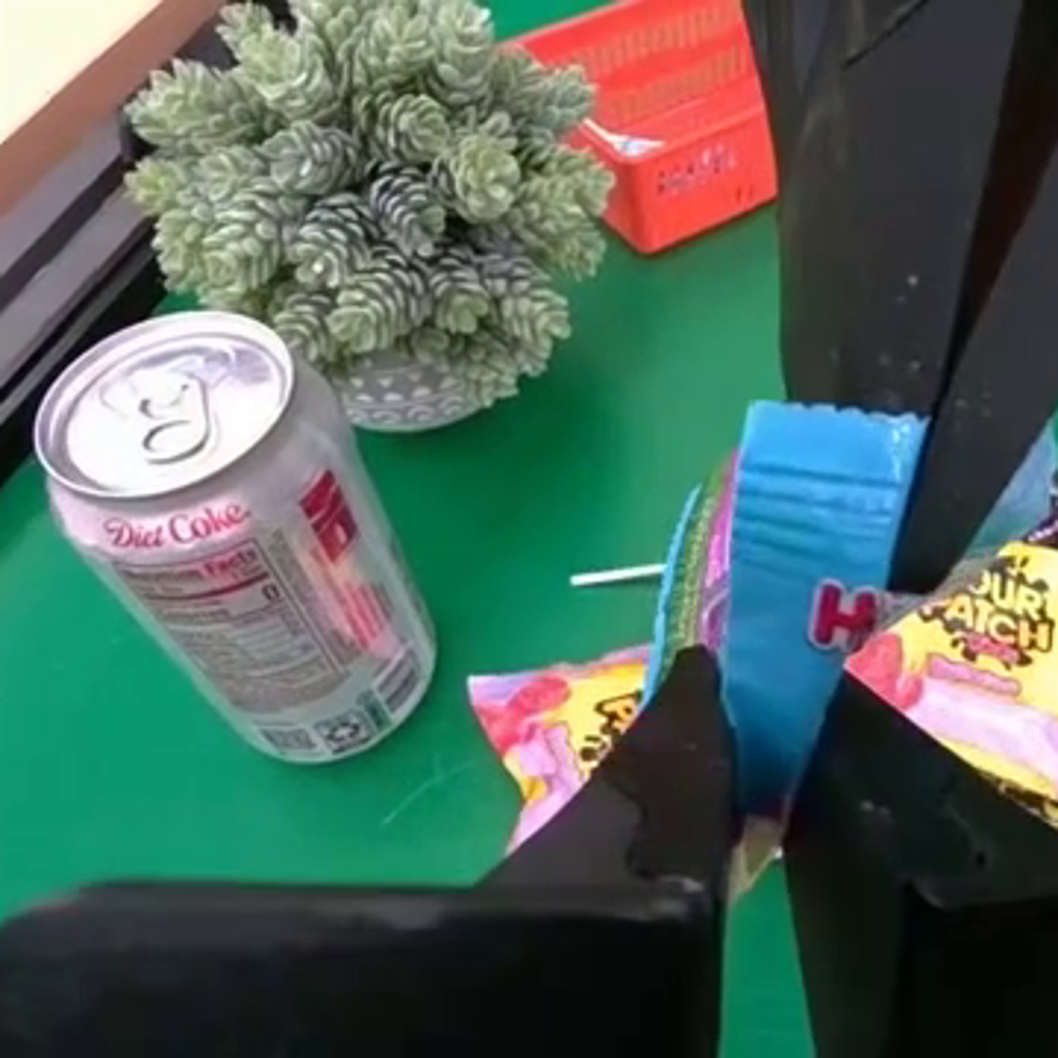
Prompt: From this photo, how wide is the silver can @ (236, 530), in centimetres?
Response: 6 cm

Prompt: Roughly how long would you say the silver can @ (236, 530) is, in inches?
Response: 5 in

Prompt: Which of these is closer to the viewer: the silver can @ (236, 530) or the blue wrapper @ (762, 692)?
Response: the blue wrapper

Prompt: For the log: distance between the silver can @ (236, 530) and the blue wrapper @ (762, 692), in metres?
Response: 0.15 m

